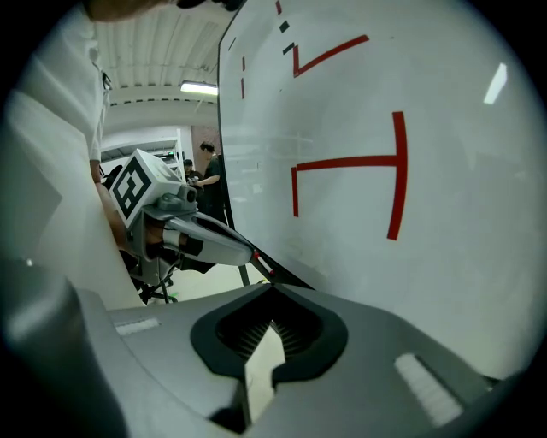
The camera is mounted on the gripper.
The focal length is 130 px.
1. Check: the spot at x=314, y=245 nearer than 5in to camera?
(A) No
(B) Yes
(A)
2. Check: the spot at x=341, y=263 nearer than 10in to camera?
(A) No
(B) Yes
(B)
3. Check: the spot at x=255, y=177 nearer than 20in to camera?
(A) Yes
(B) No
(A)
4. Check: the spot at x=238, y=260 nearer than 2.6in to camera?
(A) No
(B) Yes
(A)
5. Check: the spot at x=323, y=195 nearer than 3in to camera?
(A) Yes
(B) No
(B)
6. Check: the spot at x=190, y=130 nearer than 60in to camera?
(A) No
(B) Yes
(A)
